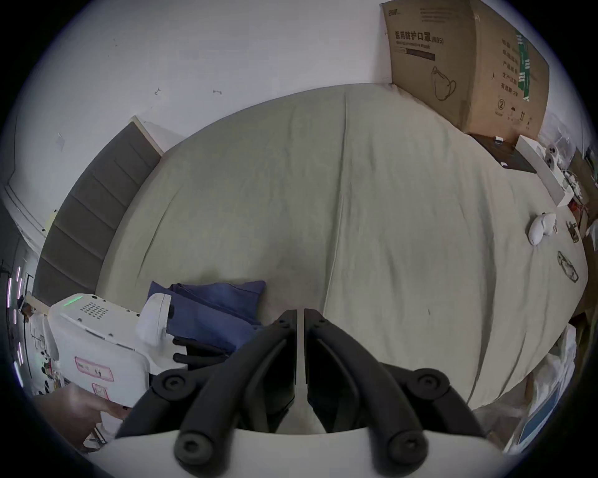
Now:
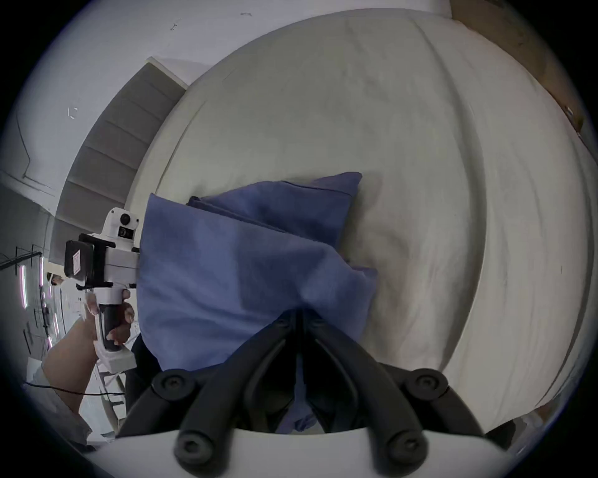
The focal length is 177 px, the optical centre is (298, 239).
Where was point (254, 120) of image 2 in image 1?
[215, 230]
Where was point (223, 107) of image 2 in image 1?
[193, 206]
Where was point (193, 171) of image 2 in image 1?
[174, 258]
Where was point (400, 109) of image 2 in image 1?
[296, 230]
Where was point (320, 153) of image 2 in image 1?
[250, 264]
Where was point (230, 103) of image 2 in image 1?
[198, 203]
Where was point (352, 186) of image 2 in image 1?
[259, 288]
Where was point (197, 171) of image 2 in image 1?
[177, 259]
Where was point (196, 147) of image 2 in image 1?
[175, 238]
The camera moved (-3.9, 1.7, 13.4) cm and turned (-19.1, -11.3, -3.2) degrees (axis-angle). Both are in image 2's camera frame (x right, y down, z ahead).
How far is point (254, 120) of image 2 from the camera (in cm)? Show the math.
Same point in image 1: (215, 230)
Lens distortion: too large to triangulate
Estimated depth ≈ 18.8 cm
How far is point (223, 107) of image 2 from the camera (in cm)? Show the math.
Same point in image 1: (193, 206)
Lens distortion: too large to triangulate
Estimated depth ≈ 24.7 cm
